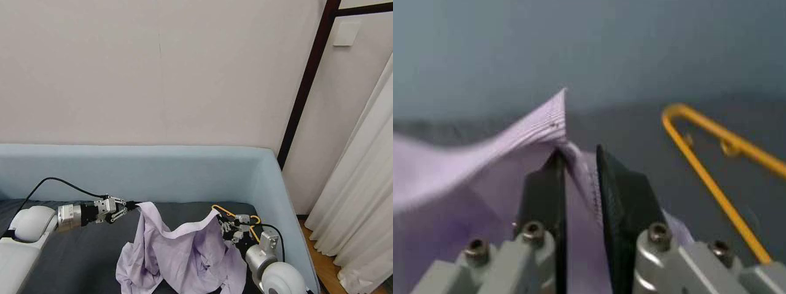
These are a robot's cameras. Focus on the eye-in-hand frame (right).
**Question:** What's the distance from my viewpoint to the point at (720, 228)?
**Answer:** I'd estimate 39.9 centimetres.

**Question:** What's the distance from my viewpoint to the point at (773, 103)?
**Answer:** I'd estimate 54.5 centimetres.

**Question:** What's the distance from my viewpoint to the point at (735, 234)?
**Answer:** I'd estimate 38.8 centimetres.

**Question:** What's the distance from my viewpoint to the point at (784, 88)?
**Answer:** I'd estimate 53.1 centimetres.

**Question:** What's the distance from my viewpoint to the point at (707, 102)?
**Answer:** I'd estimate 58.6 centimetres.

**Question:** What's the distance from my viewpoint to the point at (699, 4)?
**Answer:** I'd estimate 50.7 centimetres.

